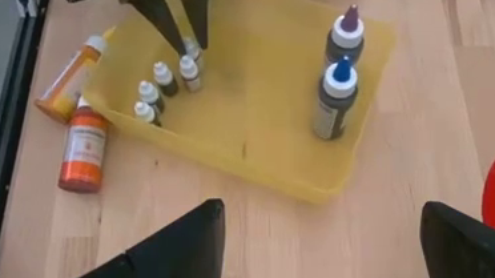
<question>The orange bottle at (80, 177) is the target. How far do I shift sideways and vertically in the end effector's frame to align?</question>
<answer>Left: 19.7 cm / down: 10.1 cm</answer>
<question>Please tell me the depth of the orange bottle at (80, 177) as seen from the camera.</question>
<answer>39.1 cm</answer>
